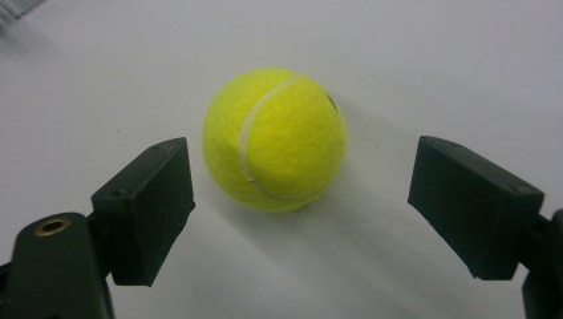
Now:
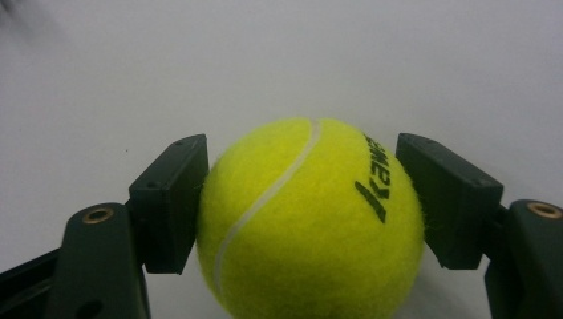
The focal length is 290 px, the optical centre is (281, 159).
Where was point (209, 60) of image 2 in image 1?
[185, 57]
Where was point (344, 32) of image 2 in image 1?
[291, 29]
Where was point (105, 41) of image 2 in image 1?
[94, 50]
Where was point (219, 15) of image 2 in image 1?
[192, 24]
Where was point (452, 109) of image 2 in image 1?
[370, 75]
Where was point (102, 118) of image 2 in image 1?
[95, 109]
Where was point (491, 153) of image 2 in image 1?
[398, 101]
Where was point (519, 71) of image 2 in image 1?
[415, 46]
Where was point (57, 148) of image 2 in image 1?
[55, 136]
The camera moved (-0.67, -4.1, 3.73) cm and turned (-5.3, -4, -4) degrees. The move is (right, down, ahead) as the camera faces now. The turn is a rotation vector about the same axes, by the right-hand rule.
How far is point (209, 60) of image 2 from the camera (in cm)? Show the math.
Same point in image 1: (185, 57)
Lens distortion: small
With the camera's turn undone = (185, 57) rotated by (5.3, 4, 4) degrees = (212, 22)
Disparity in y = 22 - 60 = -38 px
Pixels from centre = 22 - 159 = -137 px
Depth = (focal length * move down - pixels from centre * move ahead) / disparity = (290 * (-4.1) - (-137) * 3.73) / (-38) = (-1189 - (-511.01)) / (-38) = -677.99 / (-38) = 17.8 cm
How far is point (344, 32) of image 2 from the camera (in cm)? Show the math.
Same point in image 1: (291, 29)
Lens distortion: small
With the camera's turn undone = (291, 29) rotated by (5.3, 4, 4) degrees = (323, -4)
Disparity in y = -4 - 32 = -36 px
Pixels from centre = -4 - 159 = -163 px
Depth = (focal length * move down - pixels from centre * move ahead) / disparity = (290 * (-4.1) - (-163) * 3.73) / (-36) = (-1189 - (-607.99)) / (-36) = -581.01 / (-36) = 16.1 cm
